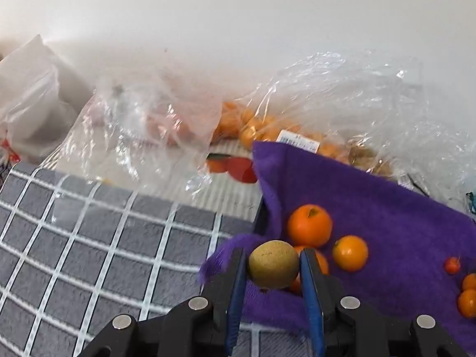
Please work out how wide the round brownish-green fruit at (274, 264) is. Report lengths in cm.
approx. 2.3cm
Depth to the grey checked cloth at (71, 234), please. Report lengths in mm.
approx. 168mm
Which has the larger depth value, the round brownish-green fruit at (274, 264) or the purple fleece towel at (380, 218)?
the purple fleece towel
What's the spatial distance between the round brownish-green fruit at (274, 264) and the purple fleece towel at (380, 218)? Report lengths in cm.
approx. 24.0cm
